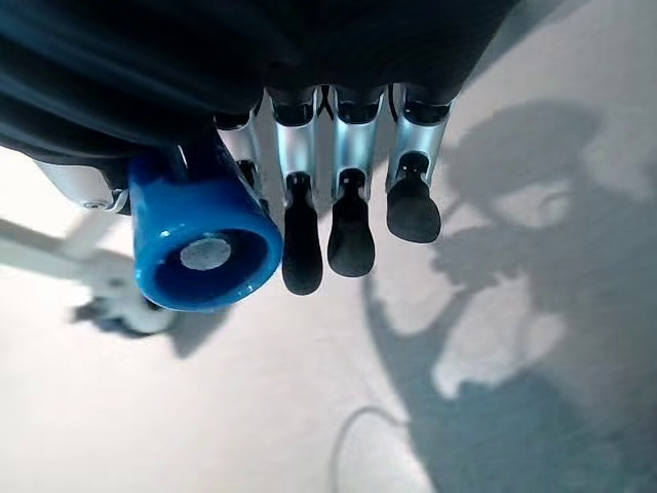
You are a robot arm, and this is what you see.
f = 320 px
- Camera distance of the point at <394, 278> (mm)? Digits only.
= 289
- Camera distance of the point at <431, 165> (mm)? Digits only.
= 128
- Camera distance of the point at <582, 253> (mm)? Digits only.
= 238
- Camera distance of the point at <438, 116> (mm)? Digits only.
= 111
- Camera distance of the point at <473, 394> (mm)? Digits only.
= 238
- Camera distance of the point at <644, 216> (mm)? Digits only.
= 230
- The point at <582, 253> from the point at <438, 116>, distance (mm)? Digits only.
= 206
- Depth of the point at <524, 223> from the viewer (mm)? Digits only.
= 261
